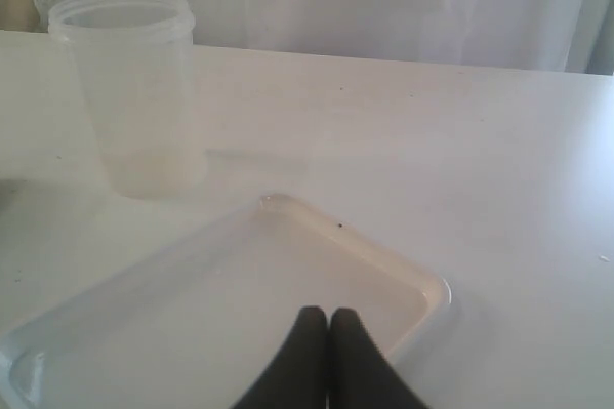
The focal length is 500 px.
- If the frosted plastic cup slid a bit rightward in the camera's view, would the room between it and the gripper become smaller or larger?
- Smaller.
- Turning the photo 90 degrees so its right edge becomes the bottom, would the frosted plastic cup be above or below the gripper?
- Above.
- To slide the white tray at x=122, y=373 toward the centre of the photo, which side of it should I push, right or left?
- Left.
